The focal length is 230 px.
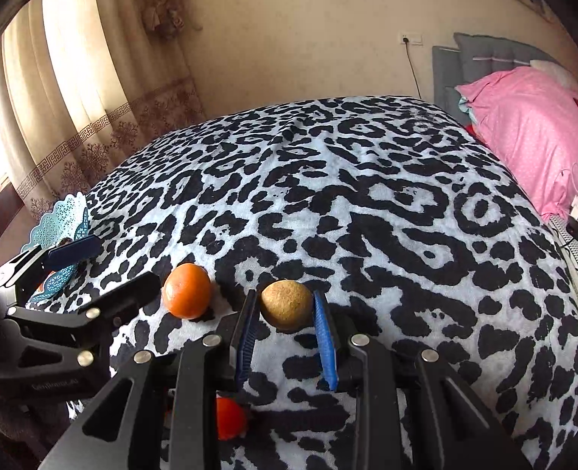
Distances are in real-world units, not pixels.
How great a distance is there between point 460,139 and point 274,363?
34.7cm

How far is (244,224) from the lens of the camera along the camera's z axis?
0.213 m

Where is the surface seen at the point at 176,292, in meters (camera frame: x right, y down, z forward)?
(-0.076, 0.039, 0.141)

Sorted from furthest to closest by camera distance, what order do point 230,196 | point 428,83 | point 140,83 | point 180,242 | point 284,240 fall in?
point 428,83 > point 140,83 > point 230,196 > point 180,242 > point 284,240

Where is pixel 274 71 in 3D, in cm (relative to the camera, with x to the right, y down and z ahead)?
(-9.2, -107.8, 126.7)

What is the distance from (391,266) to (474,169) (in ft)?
0.577

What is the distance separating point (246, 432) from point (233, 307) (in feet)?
0.287

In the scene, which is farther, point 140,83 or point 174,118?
point 174,118

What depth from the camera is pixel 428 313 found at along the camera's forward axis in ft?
0.401

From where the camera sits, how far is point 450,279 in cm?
13.2

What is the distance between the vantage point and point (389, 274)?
0.147 meters

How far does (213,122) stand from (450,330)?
53.3 cm

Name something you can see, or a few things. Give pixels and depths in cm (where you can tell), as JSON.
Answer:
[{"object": "pink pillow", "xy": [526, 127]}, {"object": "blanket-covered bed", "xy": [364, 176], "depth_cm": 22.1}, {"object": "round brown fruit", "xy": [286, 305], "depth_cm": 10.7}, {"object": "basket", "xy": [67, 225]}]

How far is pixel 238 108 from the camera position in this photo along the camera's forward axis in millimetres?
1477

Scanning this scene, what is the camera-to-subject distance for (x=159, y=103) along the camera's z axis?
41.48 inches

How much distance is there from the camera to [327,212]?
0.654 ft

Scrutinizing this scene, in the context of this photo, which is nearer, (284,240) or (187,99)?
(284,240)

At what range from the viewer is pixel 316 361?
0.120 metres
